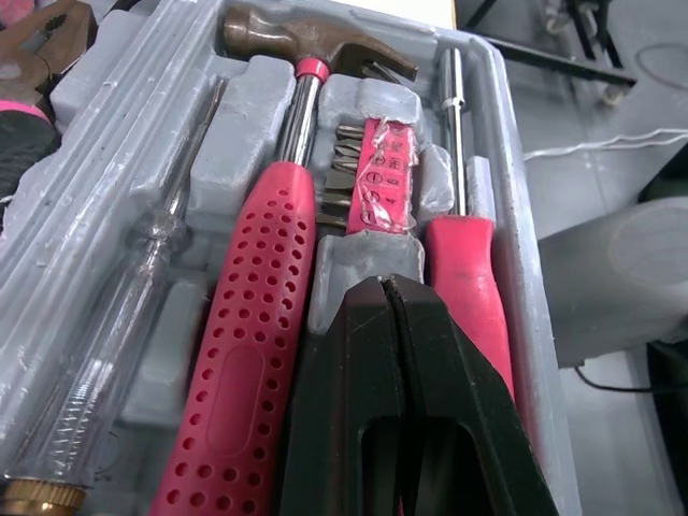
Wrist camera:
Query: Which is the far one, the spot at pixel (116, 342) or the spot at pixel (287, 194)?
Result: The spot at pixel (287, 194) is deeper.
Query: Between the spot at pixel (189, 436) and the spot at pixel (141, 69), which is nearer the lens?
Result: I'd say the spot at pixel (189, 436).
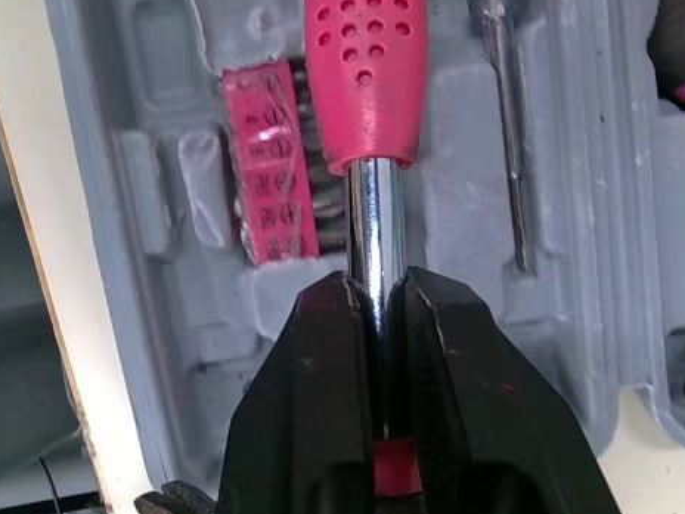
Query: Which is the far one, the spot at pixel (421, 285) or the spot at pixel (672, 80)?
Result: The spot at pixel (672, 80) is deeper.
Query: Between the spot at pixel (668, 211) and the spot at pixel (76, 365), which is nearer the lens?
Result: I'd say the spot at pixel (668, 211).
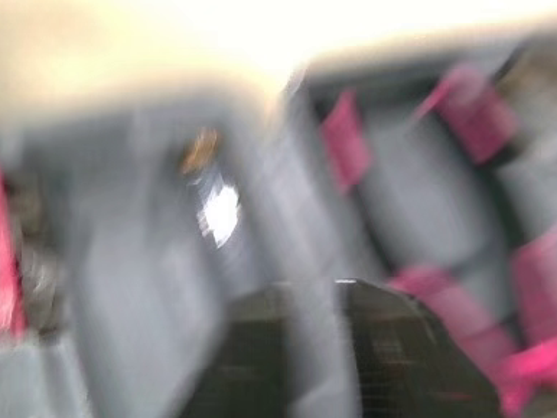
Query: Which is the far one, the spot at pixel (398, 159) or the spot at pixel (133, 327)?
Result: The spot at pixel (398, 159) is deeper.
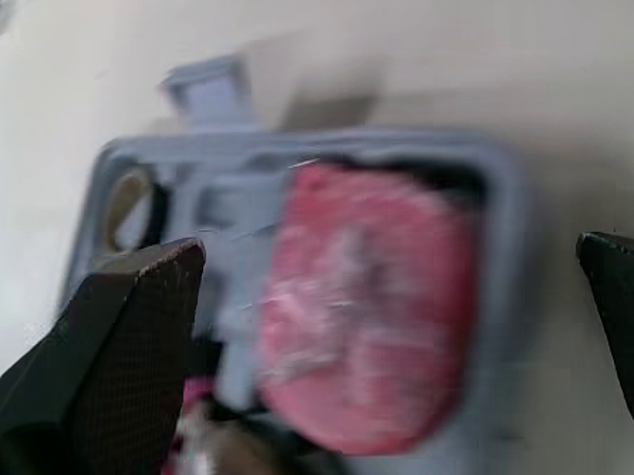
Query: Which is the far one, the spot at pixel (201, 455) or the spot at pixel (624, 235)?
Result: The spot at pixel (201, 455) is deeper.
